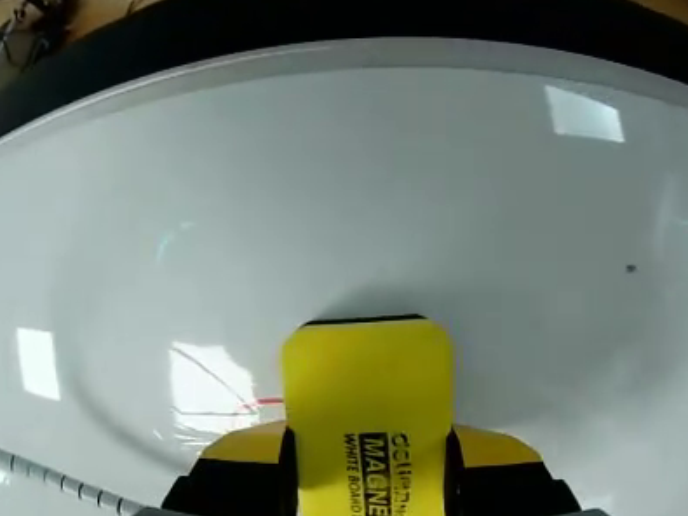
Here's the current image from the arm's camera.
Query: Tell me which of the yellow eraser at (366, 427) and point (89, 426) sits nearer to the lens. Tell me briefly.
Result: The yellow eraser at (366, 427) is the nearer one.
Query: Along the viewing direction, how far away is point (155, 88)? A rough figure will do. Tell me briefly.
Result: The camera is 14 cm from point (155, 88).
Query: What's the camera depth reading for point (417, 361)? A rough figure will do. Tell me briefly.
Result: 9 cm, roughly.
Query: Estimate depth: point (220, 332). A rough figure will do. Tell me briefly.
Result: Its depth is about 13 cm.
